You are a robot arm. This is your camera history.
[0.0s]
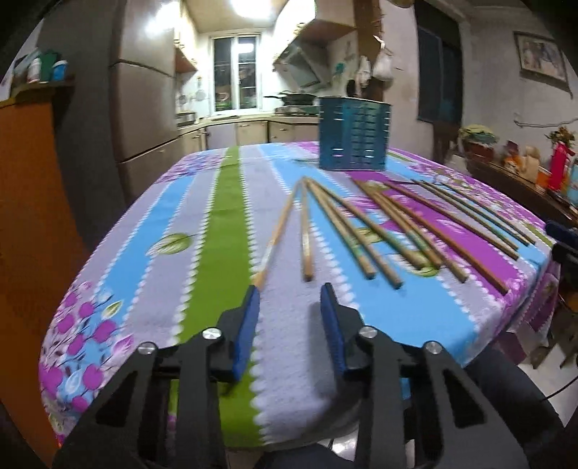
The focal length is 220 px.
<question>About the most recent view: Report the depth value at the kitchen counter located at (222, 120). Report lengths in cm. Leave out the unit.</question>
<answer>254.8</answer>
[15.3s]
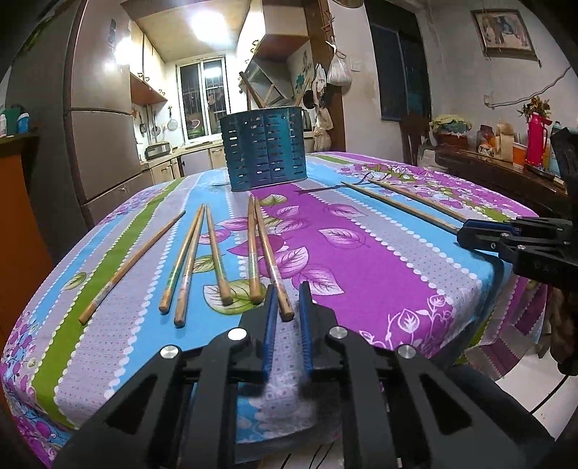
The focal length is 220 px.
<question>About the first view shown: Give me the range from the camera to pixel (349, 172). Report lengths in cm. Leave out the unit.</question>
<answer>37.7</answer>
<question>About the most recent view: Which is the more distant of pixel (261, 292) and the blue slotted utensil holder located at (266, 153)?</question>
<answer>blue slotted utensil holder located at (266, 153)</answer>
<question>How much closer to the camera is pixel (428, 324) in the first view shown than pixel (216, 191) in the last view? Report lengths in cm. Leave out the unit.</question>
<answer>29.8</answer>
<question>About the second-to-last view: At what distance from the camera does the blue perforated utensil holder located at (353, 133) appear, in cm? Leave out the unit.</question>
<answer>35.6</answer>
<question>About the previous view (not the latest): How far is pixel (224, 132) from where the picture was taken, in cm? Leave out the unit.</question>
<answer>259.1</answer>
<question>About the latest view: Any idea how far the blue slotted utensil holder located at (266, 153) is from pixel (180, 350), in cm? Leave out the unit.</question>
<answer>35.0</answer>
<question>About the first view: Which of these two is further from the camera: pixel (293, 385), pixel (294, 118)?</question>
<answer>pixel (294, 118)</answer>
